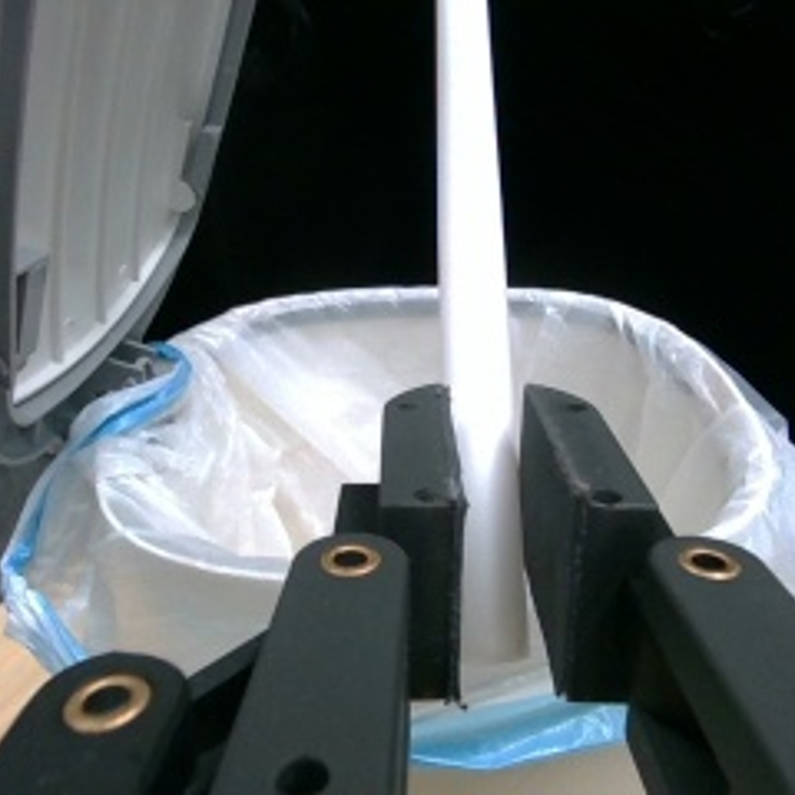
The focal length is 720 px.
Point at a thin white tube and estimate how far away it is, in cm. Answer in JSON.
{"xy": [465, 140], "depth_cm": 14.0}
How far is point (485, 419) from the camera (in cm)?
10.7
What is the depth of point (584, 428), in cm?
9.1
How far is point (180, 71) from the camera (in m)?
0.249
